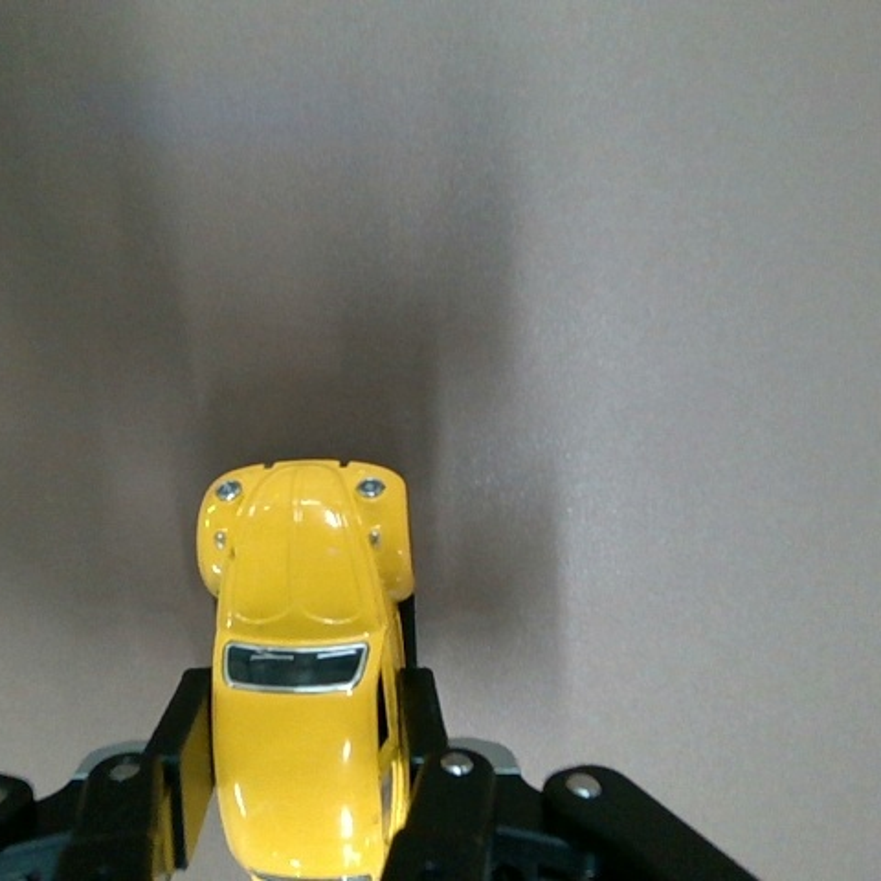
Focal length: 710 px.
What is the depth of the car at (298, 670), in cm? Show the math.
Actual span: about 3.5 cm
Endpoints: (213, 670), (399, 670)
Span in the image = 399 - 213 = 186 px
Depth = focal length * actual span / span in the image = 710 * 3.5 / 186 = 13.4 cm
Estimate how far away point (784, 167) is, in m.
0.15
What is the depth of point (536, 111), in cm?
15.4
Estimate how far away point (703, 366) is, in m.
0.16
